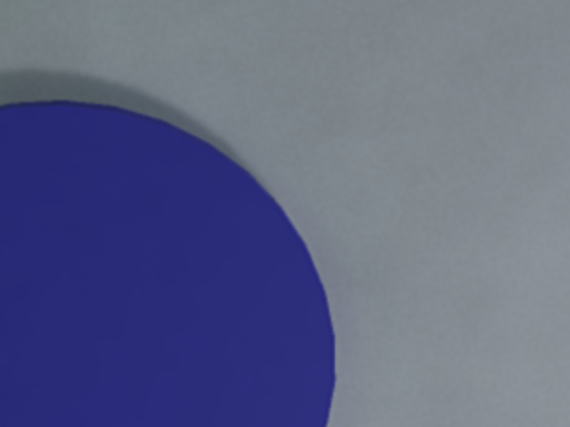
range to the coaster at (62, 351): 19 centimetres
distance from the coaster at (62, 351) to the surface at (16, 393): 1 centimetre
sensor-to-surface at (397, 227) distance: 20 centimetres
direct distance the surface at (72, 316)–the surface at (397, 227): 6 centimetres
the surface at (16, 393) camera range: 19 centimetres
